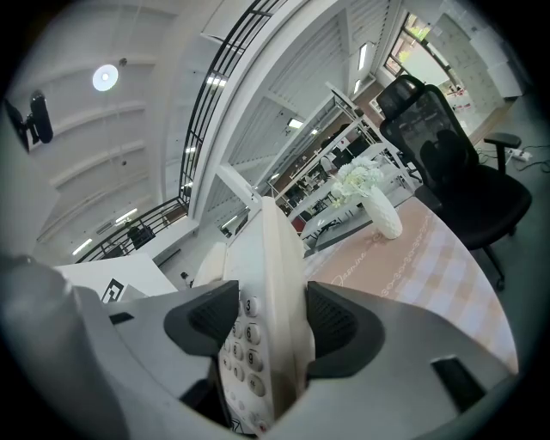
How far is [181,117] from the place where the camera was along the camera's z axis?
3.66 meters

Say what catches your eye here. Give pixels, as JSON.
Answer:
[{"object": "desk telephone", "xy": [278, 257]}]

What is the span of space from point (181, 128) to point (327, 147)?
6.01 meters

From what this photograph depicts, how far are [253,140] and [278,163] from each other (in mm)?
1379

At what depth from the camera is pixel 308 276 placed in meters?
0.54

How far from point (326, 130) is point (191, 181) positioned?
5.75m

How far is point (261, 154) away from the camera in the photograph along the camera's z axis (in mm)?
3918

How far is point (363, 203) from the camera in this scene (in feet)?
1.06

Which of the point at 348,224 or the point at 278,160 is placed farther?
the point at 348,224

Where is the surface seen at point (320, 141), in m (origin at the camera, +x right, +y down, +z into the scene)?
(2.130, -3.552, 5.261)

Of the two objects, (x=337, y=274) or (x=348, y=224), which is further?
(x=348, y=224)

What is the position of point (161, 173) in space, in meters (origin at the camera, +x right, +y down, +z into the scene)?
(-4.309, -1.760, 3.947)

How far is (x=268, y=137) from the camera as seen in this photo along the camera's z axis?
3.23m

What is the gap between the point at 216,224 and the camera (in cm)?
535.9

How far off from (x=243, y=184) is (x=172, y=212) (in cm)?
322.1

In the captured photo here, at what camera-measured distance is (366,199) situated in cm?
30.8

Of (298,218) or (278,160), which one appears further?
(298,218)

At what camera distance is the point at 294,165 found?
20.024 feet
